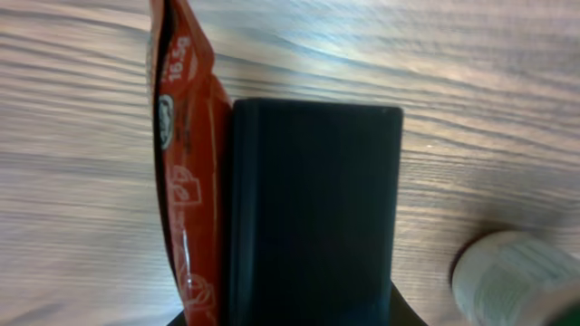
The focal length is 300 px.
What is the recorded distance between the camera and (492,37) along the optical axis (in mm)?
152

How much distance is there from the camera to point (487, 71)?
0.157 metres

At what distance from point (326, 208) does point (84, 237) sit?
164 millimetres

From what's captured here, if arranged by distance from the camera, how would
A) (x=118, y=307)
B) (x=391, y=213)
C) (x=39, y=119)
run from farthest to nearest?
(x=118, y=307)
(x=39, y=119)
(x=391, y=213)

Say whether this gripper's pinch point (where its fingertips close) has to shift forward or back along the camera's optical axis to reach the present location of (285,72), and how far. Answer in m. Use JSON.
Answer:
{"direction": "forward", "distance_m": 0.053}

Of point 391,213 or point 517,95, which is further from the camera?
point 517,95

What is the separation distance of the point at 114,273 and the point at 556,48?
0.275 m

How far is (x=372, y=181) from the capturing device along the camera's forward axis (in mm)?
56

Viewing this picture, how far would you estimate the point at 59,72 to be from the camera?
0.138 m

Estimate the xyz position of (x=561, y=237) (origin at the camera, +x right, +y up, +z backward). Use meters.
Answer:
(0.176, -0.048, -0.190)

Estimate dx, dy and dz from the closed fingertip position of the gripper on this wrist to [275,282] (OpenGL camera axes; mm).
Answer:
(-2, 12, 42)

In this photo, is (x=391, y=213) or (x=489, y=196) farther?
(x=489, y=196)

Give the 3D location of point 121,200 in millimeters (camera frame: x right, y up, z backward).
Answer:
(-91, -20, -157)

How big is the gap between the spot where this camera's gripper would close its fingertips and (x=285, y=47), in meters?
0.104

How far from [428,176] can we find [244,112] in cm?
14.6

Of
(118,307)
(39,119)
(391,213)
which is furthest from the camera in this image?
(118,307)

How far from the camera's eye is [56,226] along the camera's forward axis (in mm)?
158

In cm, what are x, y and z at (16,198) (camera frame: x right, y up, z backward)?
(-14.3, -1.8, -15.2)

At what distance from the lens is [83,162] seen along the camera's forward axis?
0.150 meters

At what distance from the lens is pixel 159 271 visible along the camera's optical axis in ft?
0.558

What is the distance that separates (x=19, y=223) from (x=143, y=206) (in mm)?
66

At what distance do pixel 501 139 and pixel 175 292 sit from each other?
211 millimetres

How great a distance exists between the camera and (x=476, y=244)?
7.20 inches

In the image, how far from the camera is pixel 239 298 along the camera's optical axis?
53 millimetres

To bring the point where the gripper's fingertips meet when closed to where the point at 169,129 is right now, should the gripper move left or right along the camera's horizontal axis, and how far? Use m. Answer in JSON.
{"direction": "left", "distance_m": 0.021}
